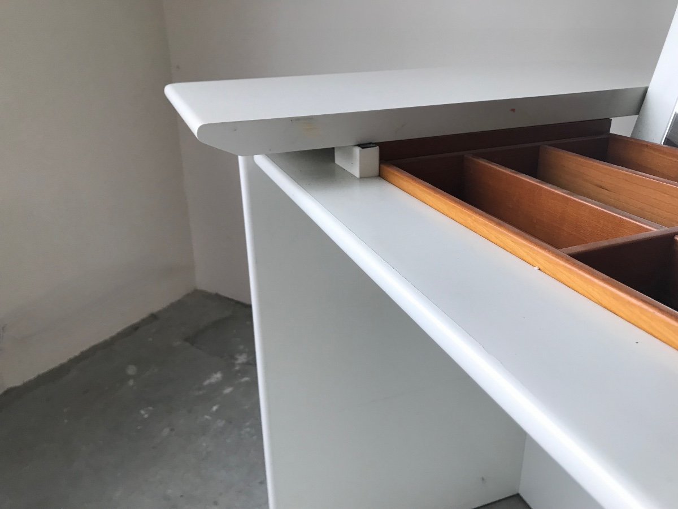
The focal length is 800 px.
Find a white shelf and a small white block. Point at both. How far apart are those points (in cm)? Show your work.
White shelf: at (399, 103), depth ~ 91.1 cm
Small white block: at (359, 159), depth ~ 87.3 cm
Difference in the image plane ~ 8.4 cm
Depth difference = 91.1 - 87.3 = 3.8 cm
Total distance = sqrt(difference in the image plane**2 + depth difference**2) = sqrt(8.4**2 + 3.8**2) = 9.2 cm
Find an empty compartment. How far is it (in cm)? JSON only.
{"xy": [540, 207], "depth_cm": 81.6}
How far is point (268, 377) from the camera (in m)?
1.113
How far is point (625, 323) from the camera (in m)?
0.617
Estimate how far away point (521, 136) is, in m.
0.959
